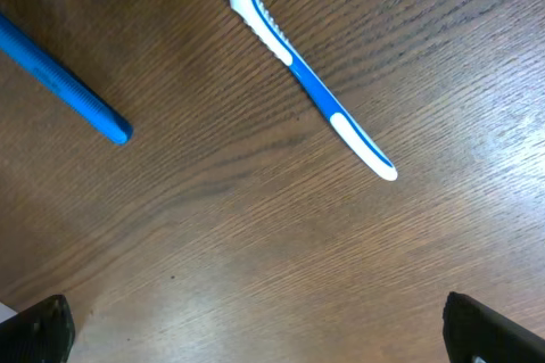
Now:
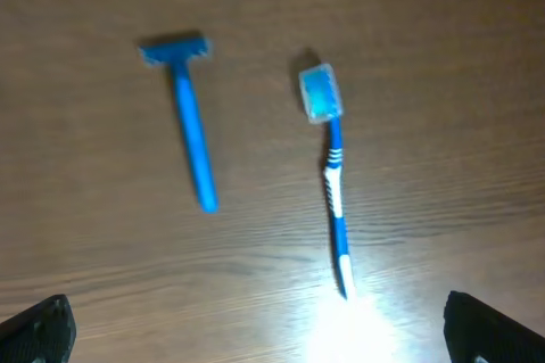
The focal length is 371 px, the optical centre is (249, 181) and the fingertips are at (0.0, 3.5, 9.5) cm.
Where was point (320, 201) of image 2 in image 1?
[258, 53]
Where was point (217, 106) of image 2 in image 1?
[44, 2]
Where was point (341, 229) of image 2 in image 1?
[309, 79]
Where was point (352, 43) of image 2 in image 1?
out of view
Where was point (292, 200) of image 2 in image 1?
[220, 72]
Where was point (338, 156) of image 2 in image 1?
out of view
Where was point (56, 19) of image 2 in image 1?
out of view
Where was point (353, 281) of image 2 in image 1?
[375, 145]
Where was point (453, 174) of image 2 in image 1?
out of view
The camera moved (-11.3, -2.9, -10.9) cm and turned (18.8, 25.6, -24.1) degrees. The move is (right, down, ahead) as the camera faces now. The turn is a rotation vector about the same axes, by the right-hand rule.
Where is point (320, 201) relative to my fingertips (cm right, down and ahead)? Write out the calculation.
In image 1: (258, 53)
Lens distortion: small
Corrected for the turn = (258, 53) rotated by (-18.8, -25.6, 24.1) degrees = (119, 153)
Shift in x = 119 - 320 = -201 px
Pixels from centre = 119 - 249 = -130 px
Depth = (focal length * move right - pixels from centre * move ahead) / shift = (371 * (-11.3) - (-130) * (-10.9)) / (-201) = (-4192.3 - 1417) / (-201) = -5609.3 / (-201) = 27.9 cm
Right of the camera = (x - centre x) * depth / focal length = (320 - 249) * 27.9 / 371 = 5.3 cm
Down from the camera = (y - centre y) * depth / focal length = (201 - 181) * 27.9 / 371 = 1.5 cm
Offset = (right, down, depth) - fingertips = (5.3, 1.5, 27.9) - (0.0, 3.5, 9.5) = (5.3, -2.0, 18.4) cm
Would closing now pinch that exact spot? no
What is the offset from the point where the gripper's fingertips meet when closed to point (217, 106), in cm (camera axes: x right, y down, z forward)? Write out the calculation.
In image 1: (44, 2)
Lens distortion: small
Corrected for the turn = (44, 2) rotated by (-18.8, -25.6, 24.1) degrees = (-90, -18)
Shift in x = -90 - 217 = -307 px
Pixels from centre = -90 - 249 = -339 px
Depth = (focal length * move right - pixels from centre * move ahead) / shift = (371 * (-11.3) - (-339) * (-10.9)) / (-307) = (-4192.3 - 3695.1) / (-307) = -7887.4 / (-307) = 25.7 cm
Right of the camera = (x - centre x) * depth / focal length = (217 - 249) * 25.7 / 371 = -2.2 cm
Down from the camera = (y - centre y) * depth / focal length = (106 - 181) * 25.7 / 371 = -5.2 cm
Offset = (right, down, depth) - fingertips = (-2.2, -5.2, 25.7) - (0.0, 3.5, 9.5) = (-2.2, -8.7, 16.2) cm
Would closing now pinch that exact spot? no
